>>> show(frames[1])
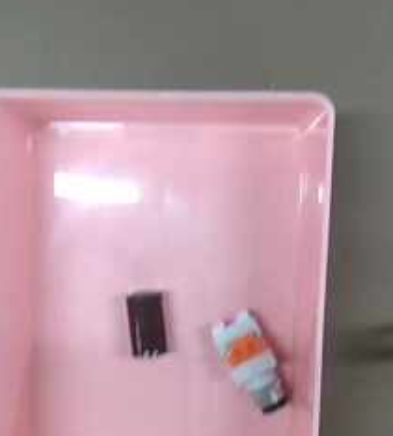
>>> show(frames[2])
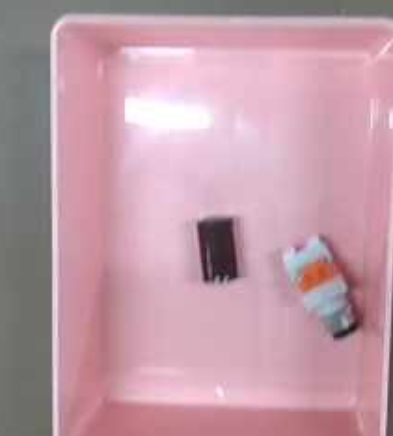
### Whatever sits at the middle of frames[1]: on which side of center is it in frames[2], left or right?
Right.

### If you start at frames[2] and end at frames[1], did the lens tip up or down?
Up.

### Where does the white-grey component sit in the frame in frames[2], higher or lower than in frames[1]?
Higher.

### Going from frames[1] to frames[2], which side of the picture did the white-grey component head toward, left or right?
Right.

